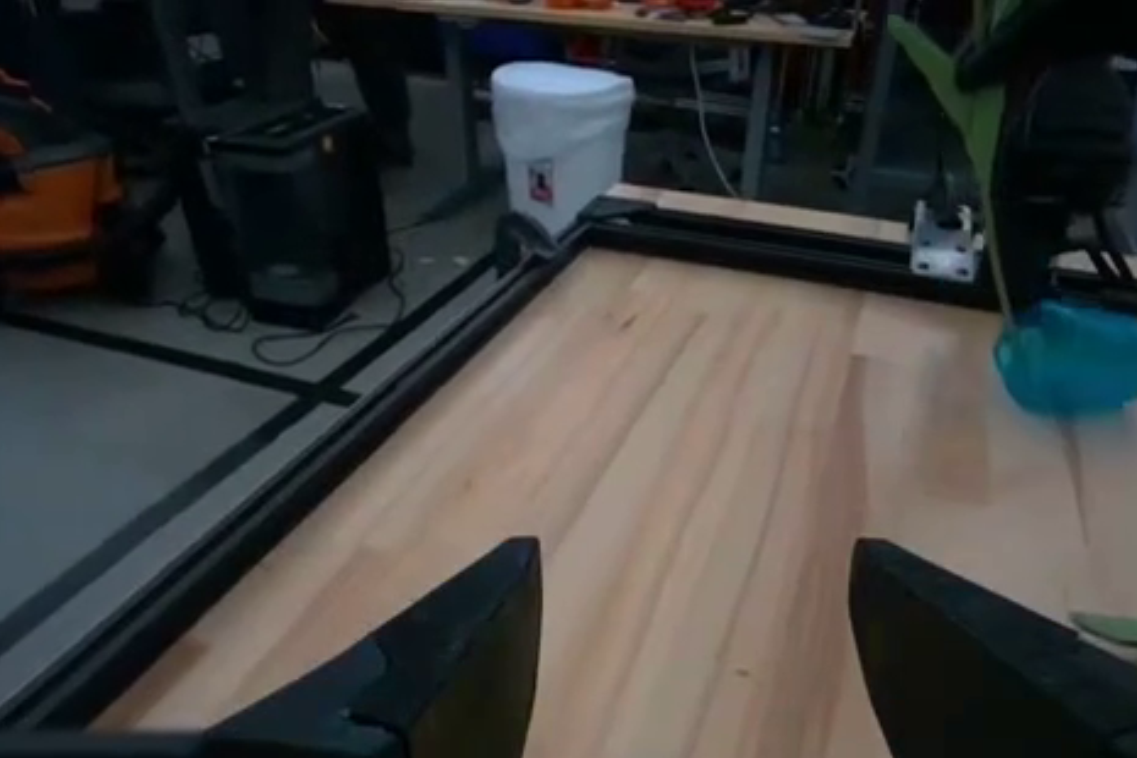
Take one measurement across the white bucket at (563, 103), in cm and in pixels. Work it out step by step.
Physical span ≈ 37.7 cm
Edges: (500, 141), (621, 158)
Span in the image = √((621 − 500)² + (158 − 141)²) = 122 px
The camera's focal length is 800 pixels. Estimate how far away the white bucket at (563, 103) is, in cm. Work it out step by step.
Depth = focal length × physical span / span in the image = 800 × 37.7 / 122 = 247.2 cm
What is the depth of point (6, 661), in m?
1.326
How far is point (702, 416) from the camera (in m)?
0.498
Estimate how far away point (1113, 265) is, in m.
0.639
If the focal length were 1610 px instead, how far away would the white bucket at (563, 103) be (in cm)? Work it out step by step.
Depth = focal length × physical span / span in the image = 1610 × 37.7 / 122 = 497.5 cm
